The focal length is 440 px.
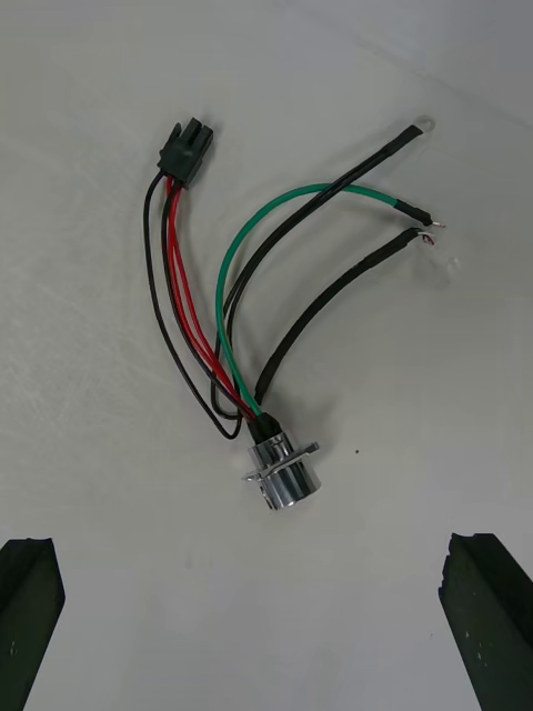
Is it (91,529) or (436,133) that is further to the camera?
(91,529)

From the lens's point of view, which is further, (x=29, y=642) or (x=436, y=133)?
(x=436, y=133)

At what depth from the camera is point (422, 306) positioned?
7.72 inches

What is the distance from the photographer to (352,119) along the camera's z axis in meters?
0.179

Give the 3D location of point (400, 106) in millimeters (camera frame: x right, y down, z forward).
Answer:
(57, -102, 178)

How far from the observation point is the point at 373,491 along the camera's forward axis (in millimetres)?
215

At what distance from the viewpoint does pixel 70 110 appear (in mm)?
174

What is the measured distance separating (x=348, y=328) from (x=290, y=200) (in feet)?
0.201

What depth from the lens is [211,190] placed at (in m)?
0.182

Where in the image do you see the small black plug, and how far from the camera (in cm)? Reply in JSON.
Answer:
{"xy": [184, 146], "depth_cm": 17.0}

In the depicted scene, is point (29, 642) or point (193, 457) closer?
point (29, 642)

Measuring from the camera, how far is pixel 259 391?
7.80 inches

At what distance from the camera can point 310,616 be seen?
229 millimetres

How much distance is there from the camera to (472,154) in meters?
0.183

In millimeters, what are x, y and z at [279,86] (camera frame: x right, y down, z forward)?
(7, -108, 175)

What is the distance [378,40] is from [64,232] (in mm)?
150

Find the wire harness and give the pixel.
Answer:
(224, 322)

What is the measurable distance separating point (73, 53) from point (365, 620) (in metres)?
0.298

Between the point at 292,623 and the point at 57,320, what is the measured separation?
0.194m
